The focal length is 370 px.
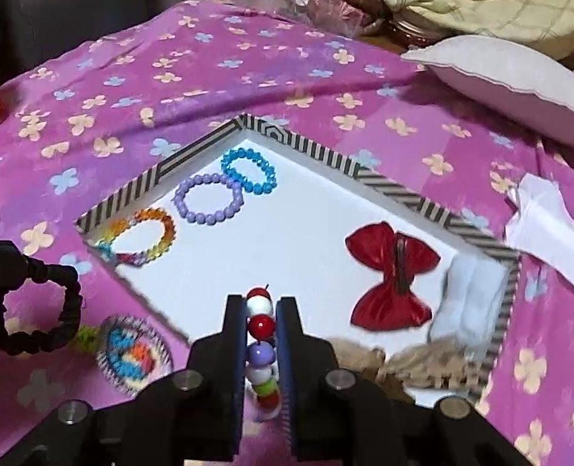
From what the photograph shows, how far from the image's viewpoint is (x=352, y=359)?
236 millimetres

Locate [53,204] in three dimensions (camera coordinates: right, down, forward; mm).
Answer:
(-251, -28, 342)

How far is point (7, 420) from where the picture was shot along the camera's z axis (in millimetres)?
194

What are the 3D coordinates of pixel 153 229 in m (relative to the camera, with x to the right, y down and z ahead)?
(-0.124, -0.002, 0.329)

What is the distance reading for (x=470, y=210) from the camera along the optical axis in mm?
380

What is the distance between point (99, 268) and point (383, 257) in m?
0.249

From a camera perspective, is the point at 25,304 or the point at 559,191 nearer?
the point at 25,304

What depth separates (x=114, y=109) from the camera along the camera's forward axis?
0.456 m

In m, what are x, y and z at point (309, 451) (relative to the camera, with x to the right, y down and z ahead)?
(0.005, 0.045, 0.066)

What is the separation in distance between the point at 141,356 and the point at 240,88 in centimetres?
37.7

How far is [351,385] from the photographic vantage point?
75mm

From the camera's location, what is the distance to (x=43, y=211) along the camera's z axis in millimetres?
335

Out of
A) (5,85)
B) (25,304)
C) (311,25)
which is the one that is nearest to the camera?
(25,304)

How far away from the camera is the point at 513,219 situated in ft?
1.171

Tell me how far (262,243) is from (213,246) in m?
0.043

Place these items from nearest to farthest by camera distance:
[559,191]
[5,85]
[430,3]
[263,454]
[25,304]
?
[263,454]
[25,304]
[559,191]
[5,85]
[430,3]

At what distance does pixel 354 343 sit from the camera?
0.817 ft

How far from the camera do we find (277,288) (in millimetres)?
300

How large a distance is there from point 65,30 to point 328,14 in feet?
3.155

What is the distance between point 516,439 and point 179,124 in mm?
495

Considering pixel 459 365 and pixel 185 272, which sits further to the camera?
pixel 185 272

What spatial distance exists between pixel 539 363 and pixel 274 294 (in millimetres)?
241
